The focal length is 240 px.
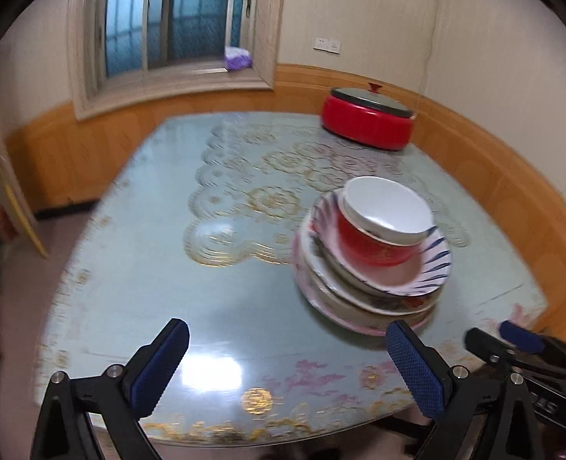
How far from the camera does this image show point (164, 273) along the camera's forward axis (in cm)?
28.2

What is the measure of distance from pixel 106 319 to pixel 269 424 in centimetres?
22.9

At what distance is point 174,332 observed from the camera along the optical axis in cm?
9.0

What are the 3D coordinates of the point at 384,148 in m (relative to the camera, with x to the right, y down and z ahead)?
(0.324, -0.271, 0.683)

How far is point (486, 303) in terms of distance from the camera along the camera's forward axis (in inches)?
11.16

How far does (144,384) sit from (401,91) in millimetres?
1961

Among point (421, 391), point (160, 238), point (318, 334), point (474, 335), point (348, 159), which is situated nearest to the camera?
point (421, 391)

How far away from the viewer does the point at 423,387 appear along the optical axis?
0.209 feet

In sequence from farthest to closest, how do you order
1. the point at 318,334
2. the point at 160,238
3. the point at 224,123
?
the point at 224,123 > the point at 160,238 > the point at 318,334

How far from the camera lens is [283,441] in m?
0.153

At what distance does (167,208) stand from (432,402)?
16.80 inches

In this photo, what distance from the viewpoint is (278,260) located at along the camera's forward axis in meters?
0.319

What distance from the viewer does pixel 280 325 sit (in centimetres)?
24.8

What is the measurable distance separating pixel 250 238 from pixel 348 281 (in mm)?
169

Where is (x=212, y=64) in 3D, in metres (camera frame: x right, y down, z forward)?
(-0.448, -1.070, 1.189)

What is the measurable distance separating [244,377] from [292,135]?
2.132 feet

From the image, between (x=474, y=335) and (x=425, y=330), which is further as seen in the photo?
(x=425, y=330)

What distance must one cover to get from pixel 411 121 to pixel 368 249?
69.0 centimetres

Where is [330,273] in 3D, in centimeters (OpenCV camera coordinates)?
(4.8, 4.4, 23.4)

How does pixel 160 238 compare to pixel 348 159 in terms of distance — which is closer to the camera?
pixel 160 238

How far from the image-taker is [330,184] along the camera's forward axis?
48.2 cm

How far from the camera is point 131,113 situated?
1200 mm

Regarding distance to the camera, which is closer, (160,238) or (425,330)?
(425,330)
